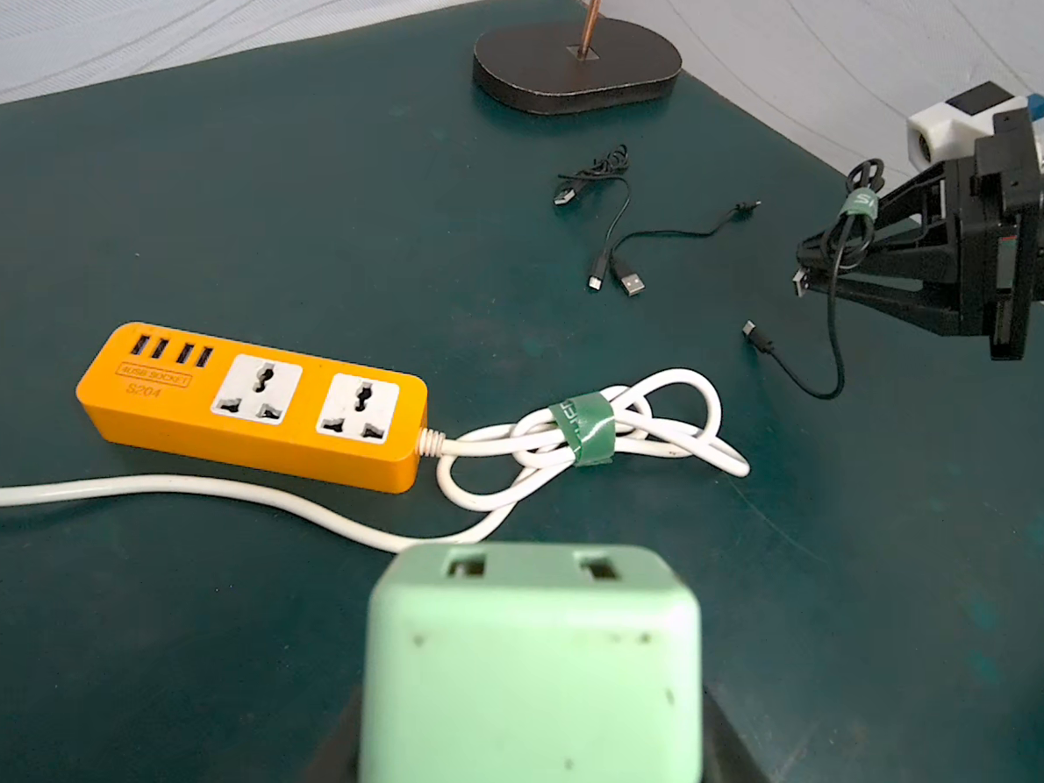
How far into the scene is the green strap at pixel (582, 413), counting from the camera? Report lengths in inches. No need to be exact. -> 12 inches
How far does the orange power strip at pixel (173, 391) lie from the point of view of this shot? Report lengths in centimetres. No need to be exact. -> 27 centimetres
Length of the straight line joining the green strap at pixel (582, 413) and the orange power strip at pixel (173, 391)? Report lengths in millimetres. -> 196 millimetres
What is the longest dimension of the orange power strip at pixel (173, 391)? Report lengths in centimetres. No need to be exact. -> 16 centimetres
